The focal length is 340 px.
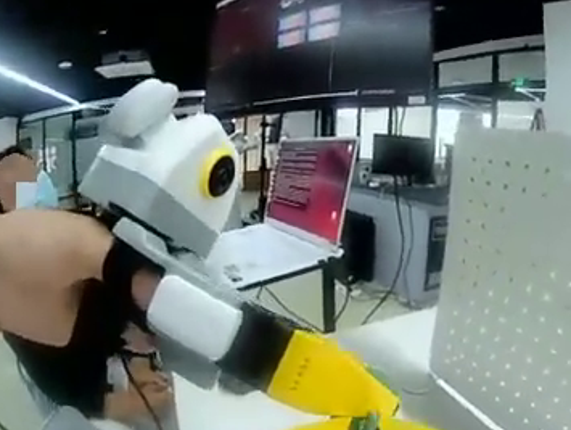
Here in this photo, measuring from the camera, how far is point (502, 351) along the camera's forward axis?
0.314m

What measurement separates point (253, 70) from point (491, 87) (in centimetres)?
380.0

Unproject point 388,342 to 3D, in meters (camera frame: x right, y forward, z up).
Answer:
(0.181, 0.561, -0.228)

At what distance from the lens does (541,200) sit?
10.49 inches

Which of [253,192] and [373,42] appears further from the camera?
[253,192]

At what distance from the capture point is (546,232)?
0.262 m

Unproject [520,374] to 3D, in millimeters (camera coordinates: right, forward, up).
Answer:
(259, 284, -177)

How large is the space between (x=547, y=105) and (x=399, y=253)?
1.789 meters

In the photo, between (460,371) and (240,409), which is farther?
(240,409)

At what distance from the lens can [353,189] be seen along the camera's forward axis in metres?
3.003

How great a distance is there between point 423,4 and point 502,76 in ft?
12.180

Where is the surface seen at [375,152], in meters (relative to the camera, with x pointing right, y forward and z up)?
(0.760, 2.845, 0.554)

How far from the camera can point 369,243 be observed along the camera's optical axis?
2.660 metres

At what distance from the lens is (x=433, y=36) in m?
0.490

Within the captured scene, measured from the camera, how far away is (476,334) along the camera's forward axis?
0.356 m

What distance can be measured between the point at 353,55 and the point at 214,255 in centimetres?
51.0

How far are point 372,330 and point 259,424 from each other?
30.3 centimetres

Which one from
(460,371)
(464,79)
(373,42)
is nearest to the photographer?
(460,371)

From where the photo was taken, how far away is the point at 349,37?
1.938 ft

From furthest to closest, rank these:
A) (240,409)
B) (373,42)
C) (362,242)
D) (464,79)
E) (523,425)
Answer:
(464,79)
(362,242)
(373,42)
(240,409)
(523,425)

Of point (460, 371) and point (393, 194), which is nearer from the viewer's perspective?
point (460, 371)

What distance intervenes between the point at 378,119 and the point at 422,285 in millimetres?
3660

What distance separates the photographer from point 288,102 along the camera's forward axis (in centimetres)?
71.2
